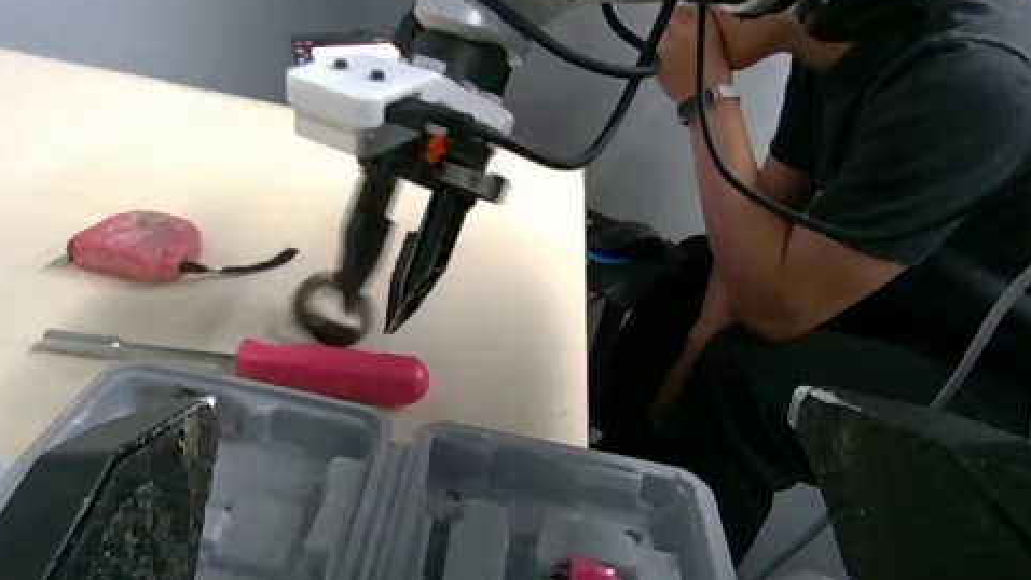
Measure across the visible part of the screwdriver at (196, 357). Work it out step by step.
True size ≈ 17.9 cm
Edges: (42, 340), (428, 385)
Size in the image = √((428 − 42)² + (385 − 340)²) = 389 px
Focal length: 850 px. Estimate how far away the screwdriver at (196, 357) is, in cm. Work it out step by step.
Depth = focal length × true size / size in the image = 850 × 17.9 / 389 = 39.1 cm
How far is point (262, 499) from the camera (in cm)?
30.4
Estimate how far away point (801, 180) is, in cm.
86.9
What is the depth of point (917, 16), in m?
0.366
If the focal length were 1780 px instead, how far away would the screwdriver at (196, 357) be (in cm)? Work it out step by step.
Depth = focal length × true size / size in the image = 1780 × 17.9 / 389 = 81.9 cm
